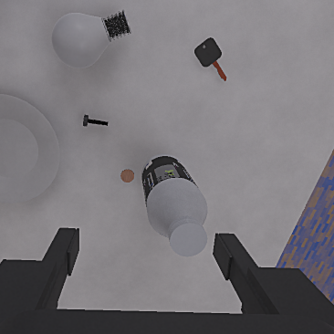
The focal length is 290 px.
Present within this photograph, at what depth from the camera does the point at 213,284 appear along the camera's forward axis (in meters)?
0.459

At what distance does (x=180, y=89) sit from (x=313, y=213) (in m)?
1.422

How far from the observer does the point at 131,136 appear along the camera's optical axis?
37.8 cm

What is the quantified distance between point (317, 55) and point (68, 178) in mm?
353

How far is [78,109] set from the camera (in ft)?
1.179

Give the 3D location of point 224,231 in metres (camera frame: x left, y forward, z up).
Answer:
(-0.084, 0.435, -0.095)

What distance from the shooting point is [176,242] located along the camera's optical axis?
231 mm

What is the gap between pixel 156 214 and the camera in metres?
0.264

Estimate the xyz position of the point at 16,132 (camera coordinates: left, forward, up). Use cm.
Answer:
(19.2, 35.3, 4.4)

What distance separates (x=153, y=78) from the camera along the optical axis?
1.188 feet

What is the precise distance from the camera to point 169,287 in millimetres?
451

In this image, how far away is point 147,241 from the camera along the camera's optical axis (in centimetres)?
42.4

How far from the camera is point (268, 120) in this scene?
39.7cm

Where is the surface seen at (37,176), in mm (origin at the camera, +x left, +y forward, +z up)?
(170, 365, -13)
